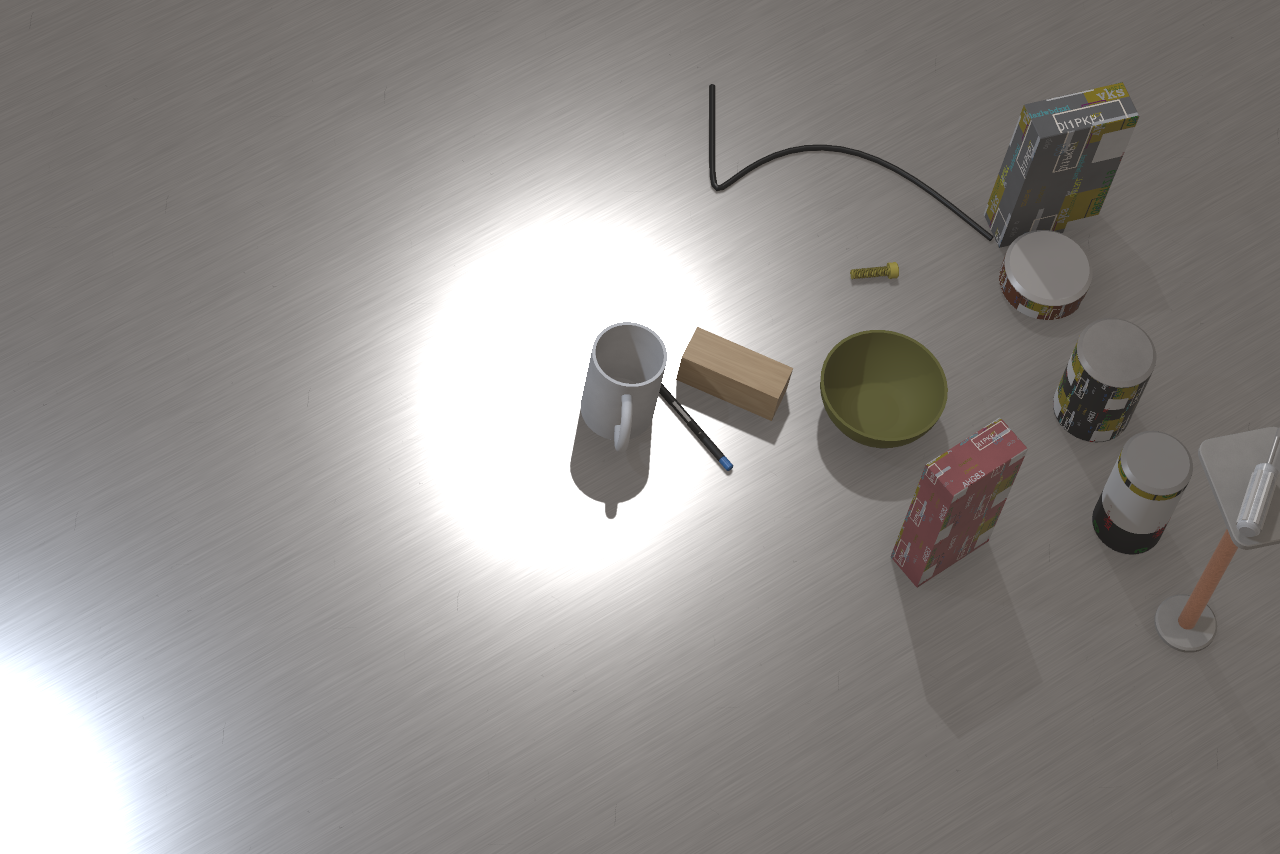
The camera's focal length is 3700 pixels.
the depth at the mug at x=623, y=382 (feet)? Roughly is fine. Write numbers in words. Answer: eleven feet
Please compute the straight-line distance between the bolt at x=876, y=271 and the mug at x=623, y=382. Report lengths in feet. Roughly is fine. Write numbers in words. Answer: one foot
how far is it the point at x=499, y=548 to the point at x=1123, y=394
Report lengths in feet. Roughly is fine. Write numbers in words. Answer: two feet
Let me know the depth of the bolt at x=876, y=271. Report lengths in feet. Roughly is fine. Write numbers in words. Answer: twelve feet
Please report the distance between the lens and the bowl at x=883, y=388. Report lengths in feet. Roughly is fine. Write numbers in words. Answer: eleven feet
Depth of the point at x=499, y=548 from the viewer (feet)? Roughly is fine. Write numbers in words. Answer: eleven feet
